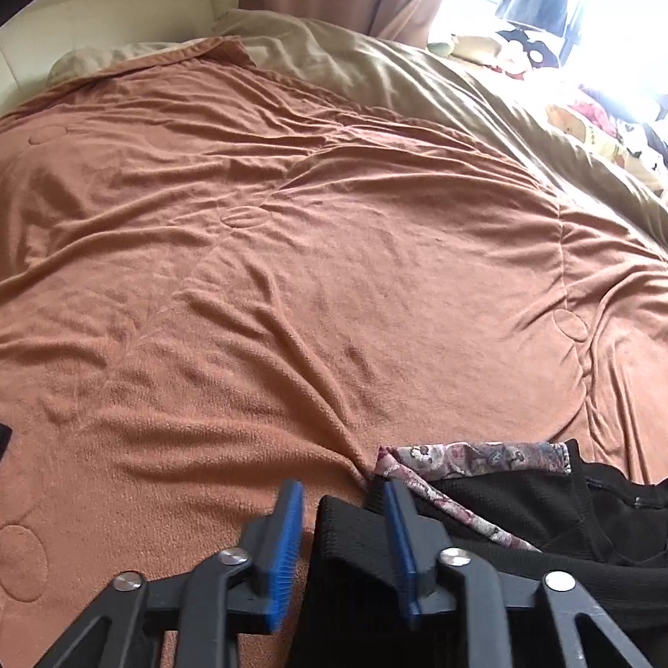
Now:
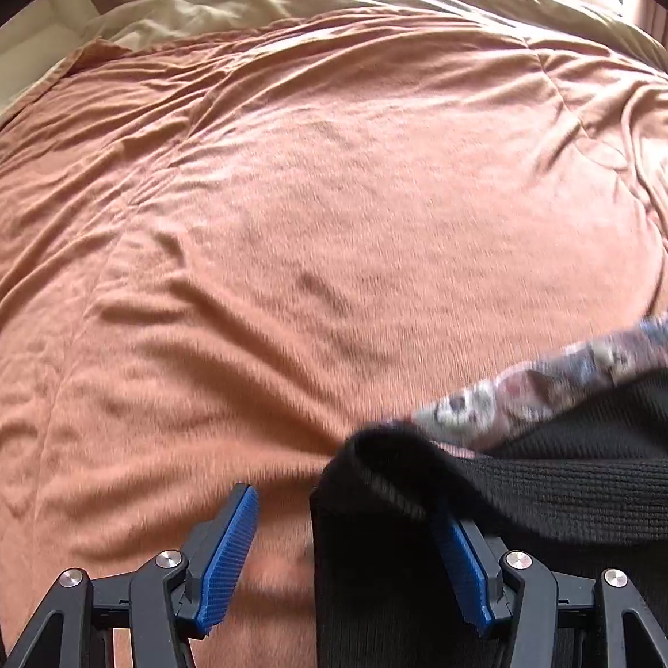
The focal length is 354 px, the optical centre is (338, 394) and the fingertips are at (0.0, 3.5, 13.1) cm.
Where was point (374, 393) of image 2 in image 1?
[375, 433]
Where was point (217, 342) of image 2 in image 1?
[288, 367]
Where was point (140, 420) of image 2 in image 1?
[215, 394]
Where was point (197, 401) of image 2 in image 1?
[264, 398]
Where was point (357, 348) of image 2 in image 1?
[372, 404]
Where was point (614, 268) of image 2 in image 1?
[540, 407]
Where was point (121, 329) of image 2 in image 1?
[208, 323]
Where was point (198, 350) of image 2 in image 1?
[275, 366]
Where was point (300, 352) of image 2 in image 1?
[340, 395]
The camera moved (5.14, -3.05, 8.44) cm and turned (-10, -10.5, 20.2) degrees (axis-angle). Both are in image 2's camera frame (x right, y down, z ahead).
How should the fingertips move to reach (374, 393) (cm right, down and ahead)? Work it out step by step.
Same point in image 1: (375, 433)
Lens distortion: small
With the camera's turn undone = (375, 433) rotated by (10, 10.5, -20.2) degrees = (442, 345)
Shift in x = 442 - 374 = 68 px
Pixels from centre = 442 - 338 = 104 px
Depth = (focal length * move right - pixels from centre * move ahead) / shift = (354 * 5.14 - 104 * 8.44) / 68 = (1819.56 - 877.76) / 68 = 941.8 / 68 = 13.8 cm
Right of the camera = (x - centre x) * depth / focal length = (374 - 338) * 13.8 / 354 = 1.4 cm
Down from the camera = (y - centre y) * depth / focal length = (393 - 394) * 13.8 / 354 = 0.0 cm
Offset = (right, down, depth) - fingertips = (1.4, 0.0, 13.8) - (0.0, 3.5, 13.1) = (1.4, -3.5, 0.7) cm
Between the fingers? no
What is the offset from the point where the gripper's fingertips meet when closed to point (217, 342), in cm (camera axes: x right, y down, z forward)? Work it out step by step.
Same point in image 1: (288, 367)
Lens distortion: small
With the camera's turn undone = (288, 367) rotated by (10, 10.5, -20.2) degrees = (334, 313)
Shift in x = 334 - 217 = 117 px
Pixels from centre = 334 - 338 = -4 px
Depth = (focal length * move right - pixels from centre * move ahead) / shift = (354 * 5.14 - (-4) * 8.44) / 117 = (1819.56 - (-33.76)) / 117 = 1853.32 / 117 = 15.8 cm
Right of the camera ~ -5.7 cm
Down from the camera ~ -2.4 cm
Offset = (right, down, depth) - fingertips = (-5.7, -2.4, 15.8) - (0.0, 3.5, 13.1) = (-5.7, -5.9, 2.7) cm
Between the fingers? no
